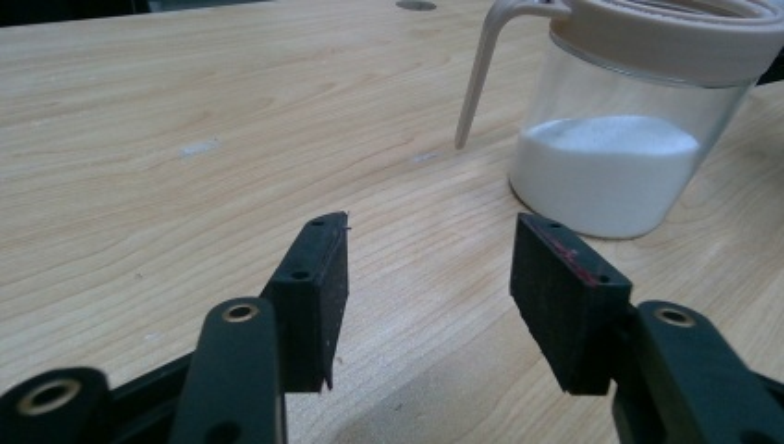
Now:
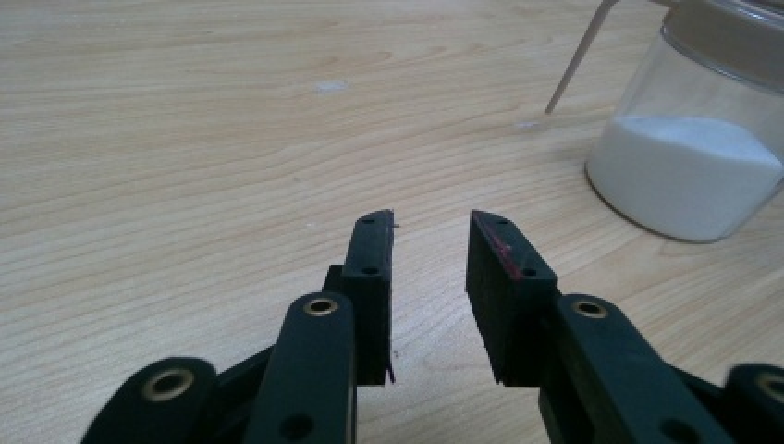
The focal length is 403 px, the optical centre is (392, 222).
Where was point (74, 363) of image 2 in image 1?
out of view
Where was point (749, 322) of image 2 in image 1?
hidden
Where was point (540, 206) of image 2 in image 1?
[439, 255]
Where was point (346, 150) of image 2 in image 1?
[208, 226]
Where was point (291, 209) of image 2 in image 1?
[126, 320]
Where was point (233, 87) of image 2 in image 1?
[75, 167]
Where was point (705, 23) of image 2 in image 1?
[569, 32]
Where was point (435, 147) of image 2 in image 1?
[317, 202]
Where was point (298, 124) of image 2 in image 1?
[151, 202]
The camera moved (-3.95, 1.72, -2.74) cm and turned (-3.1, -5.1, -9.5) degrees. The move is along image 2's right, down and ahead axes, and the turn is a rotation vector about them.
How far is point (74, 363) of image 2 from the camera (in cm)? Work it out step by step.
In image 1: out of view, so can't triangulate
Depth by eye ≈ 12.0 cm
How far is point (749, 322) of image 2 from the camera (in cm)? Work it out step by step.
In image 1: hidden, so can't triangulate
Depth by eye ≈ 16.2 cm
